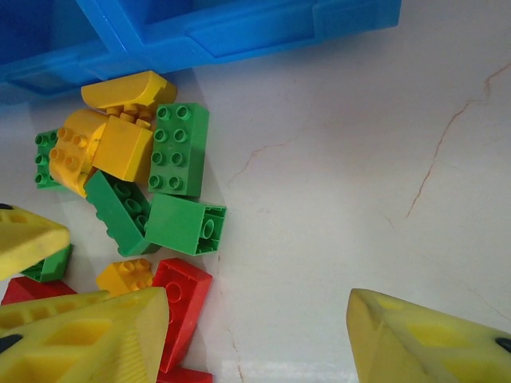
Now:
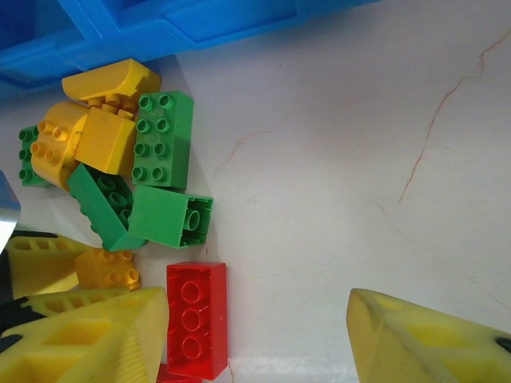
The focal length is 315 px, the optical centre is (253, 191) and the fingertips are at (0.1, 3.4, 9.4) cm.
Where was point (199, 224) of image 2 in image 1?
[213, 232]
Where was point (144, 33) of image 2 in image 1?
[167, 48]
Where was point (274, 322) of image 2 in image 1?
[284, 328]
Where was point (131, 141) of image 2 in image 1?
[148, 150]
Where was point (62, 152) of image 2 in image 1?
[81, 158]
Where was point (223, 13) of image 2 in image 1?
[245, 31]
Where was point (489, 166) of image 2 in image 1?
[492, 185]
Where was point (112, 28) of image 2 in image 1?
[137, 43]
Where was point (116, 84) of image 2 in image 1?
[135, 94]
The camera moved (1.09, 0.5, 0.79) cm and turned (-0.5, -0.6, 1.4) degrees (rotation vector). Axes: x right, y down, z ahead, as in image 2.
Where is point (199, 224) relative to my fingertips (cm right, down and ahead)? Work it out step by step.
In image 1: (213, 232)
Lens distortion: small
With the camera's turn undone = (213, 232) rotated by (0.5, 0.6, -1.4) degrees = (217, 230)
Disparity in x = 217 - 199 = 18 px
Pixels from centre = 217 - 253 = -36 px
Depth = (focal length * move right - pixels from centre * move ahead) / disparity = (315 * 1.09 - (-36) * 0.79) / 18 = (343.35 - (-28.44)) / 18 = 371.79 / 18 = 20.7 cm
Right of the camera = (x - centre x) * depth / focal length = (199 - 253) * 20.7 / 315 = -3.5 cm
Down from the camera = (y - centre y) * depth / focal length = (224 - 191) * 20.7 / 315 = 2.2 cm
Offset = (right, down, depth) - fingertips = (-3.5, 2.2, 20.7) - (0.1, 3.4, 9.4) = (-3.6, -1.2, 11.3) cm
Is that point where the fingertips would close? no
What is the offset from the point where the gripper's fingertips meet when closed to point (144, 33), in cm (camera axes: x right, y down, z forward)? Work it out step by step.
In image 1: (167, 48)
Lens distortion: small
With the camera's turn undone = (167, 48) rotated by (0.5, 0.6, -1.4) degrees = (167, 47)
Disparity in x = 167 - 144 = 23 px
Pixels from centre = 167 - 253 = -86 px
Depth = (focal length * move right - pixels from centre * move ahead) / disparity = (315 * 1.09 - (-86) * 0.79) / 23 = (343.35 - (-67.94)) / 23 = 411.29 / 23 = 17.9 cm
Right of the camera: about -6.3 cm
Down from the camera: about -9.1 cm
Offset = (right, down, depth) - fingertips = (-6.3, -9.1, 17.9) - (0.1, 3.4, 9.4) = (-6.4, -12.5, 8.5) cm
Is that point where the fingertips would close? no
